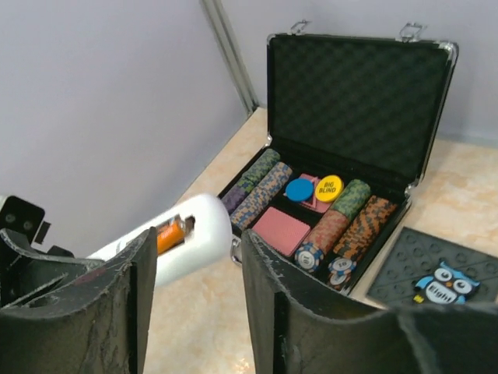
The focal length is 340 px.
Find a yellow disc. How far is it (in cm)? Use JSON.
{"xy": [330, 185], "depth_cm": 57.9}
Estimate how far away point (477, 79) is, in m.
0.51
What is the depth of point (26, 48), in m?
0.52
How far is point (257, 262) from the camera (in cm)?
10.9
